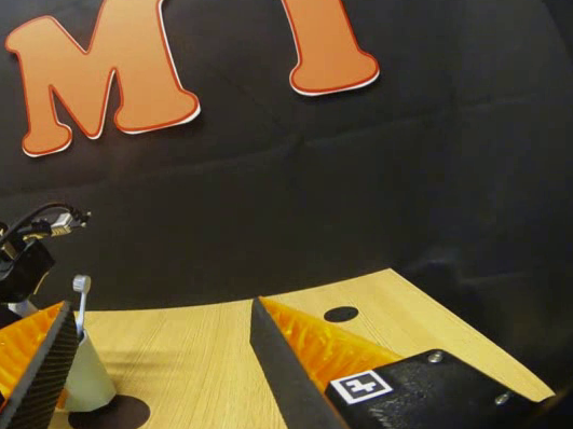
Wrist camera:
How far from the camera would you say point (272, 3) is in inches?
18.4

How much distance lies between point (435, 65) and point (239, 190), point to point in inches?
16.6

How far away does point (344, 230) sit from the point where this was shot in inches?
23.3

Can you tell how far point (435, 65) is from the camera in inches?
20.0

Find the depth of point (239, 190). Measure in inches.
22.1

